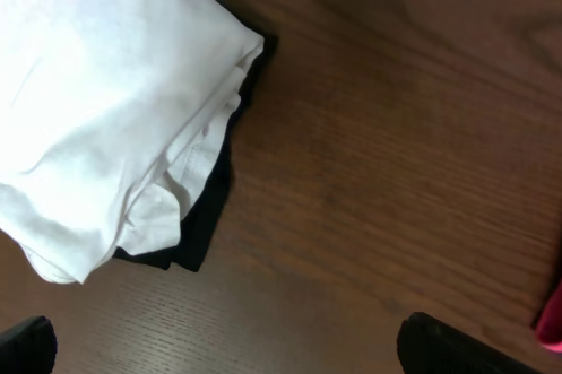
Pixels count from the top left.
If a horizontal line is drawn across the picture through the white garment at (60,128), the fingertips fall below it.
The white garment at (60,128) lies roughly 7.0 inches from the fingertips.
